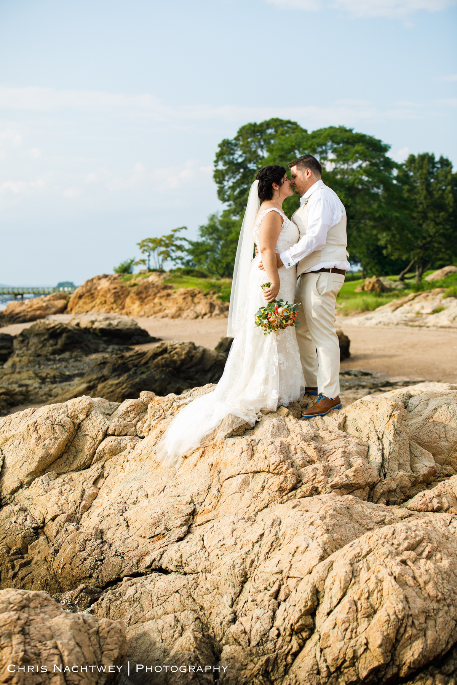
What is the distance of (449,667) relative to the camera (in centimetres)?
277

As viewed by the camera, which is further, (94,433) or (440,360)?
(440,360)

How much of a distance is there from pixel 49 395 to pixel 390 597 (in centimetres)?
1179

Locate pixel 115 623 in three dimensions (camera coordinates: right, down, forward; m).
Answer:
(-0.73, 1.83, 3.08)

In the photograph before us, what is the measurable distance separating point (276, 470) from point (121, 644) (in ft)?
5.51

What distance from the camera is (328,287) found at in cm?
493

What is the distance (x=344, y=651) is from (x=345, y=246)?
3.73 meters

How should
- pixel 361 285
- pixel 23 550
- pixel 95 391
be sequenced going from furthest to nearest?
pixel 361 285 > pixel 95 391 > pixel 23 550

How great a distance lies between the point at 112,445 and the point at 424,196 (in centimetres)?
4988

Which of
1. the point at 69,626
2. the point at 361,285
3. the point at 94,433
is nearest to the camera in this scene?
the point at 69,626

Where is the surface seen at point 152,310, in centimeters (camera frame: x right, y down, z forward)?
(-537, -227, 3341)

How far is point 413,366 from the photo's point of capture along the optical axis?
1542cm

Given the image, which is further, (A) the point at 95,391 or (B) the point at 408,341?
(B) the point at 408,341

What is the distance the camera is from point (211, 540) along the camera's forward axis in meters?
3.74

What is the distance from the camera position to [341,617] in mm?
2836

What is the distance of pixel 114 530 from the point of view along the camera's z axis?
4.26m

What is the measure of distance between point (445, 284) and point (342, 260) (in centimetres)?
2722

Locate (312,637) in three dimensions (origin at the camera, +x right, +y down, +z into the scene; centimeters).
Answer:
(52, 183, 293)

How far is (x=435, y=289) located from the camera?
27.0 m

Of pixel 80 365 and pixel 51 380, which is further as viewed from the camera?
pixel 80 365

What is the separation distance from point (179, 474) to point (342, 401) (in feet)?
22.0

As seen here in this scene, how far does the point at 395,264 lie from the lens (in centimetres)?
5291

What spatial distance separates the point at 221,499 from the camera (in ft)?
13.4
